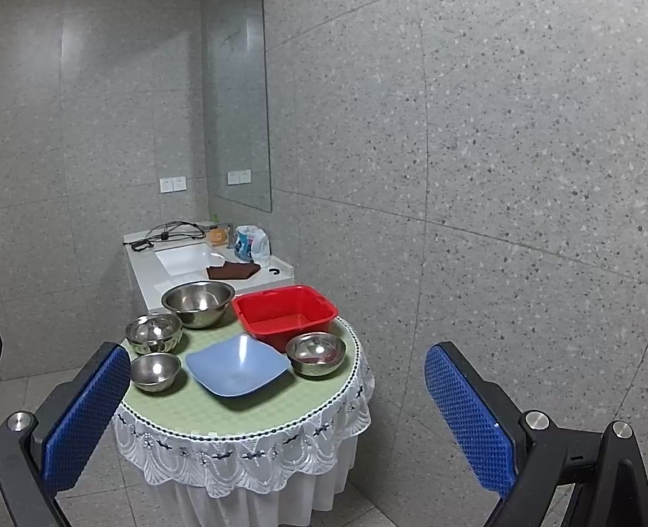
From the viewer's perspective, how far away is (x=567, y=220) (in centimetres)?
54.3

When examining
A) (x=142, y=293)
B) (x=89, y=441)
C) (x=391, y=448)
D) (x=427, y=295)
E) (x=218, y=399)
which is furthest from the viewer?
(x=142, y=293)

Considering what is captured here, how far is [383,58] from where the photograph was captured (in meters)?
0.81

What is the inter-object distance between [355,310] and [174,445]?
2.443 feet

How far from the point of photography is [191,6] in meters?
1.79

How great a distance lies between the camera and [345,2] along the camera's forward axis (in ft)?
2.77

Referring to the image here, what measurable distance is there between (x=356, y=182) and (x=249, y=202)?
82.5 centimetres

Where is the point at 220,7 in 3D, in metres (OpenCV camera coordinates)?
(-0.536, -1.434, 1.560)

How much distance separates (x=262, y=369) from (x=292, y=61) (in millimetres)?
1047

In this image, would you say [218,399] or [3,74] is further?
[3,74]

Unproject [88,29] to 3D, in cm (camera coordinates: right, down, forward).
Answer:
(-139.2, -143.4, 146.1)

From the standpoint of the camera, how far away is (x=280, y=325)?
928 millimetres

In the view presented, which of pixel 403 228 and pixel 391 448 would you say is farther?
pixel 391 448

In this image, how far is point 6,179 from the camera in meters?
1.43

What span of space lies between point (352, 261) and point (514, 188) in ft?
1.96

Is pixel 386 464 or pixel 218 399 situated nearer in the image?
pixel 218 399

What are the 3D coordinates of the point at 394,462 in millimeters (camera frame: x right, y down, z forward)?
(271, 705, 1116)

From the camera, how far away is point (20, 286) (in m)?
1.63

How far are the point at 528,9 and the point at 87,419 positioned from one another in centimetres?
79.2

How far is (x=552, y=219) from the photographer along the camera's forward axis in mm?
568

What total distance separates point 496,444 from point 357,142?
3.248 ft

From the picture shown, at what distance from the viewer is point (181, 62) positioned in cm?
189.5

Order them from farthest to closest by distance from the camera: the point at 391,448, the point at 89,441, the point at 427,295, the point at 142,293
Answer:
1. the point at 142,293
2. the point at 391,448
3. the point at 427,295
4. the point at 89,441
